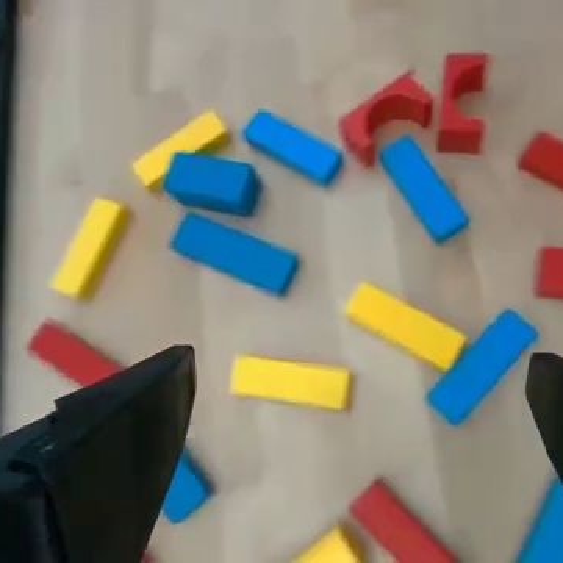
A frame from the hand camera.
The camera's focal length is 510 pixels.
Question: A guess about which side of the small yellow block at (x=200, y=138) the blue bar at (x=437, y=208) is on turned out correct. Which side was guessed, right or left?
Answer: Right.

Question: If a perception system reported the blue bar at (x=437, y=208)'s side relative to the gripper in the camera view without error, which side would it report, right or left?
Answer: Right.

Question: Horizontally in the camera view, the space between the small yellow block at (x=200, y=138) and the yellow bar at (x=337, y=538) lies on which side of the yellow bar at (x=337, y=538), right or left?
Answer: Left.

